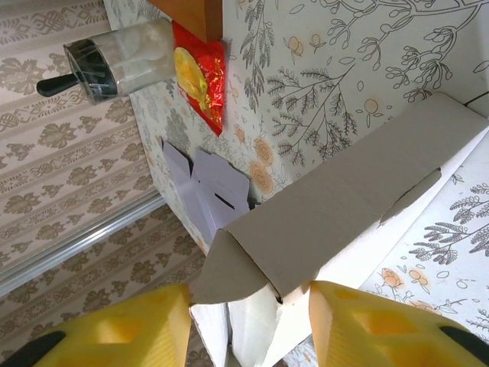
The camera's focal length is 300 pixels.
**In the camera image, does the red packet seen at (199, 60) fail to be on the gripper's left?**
No.

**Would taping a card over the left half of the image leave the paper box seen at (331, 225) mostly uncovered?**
Yes.

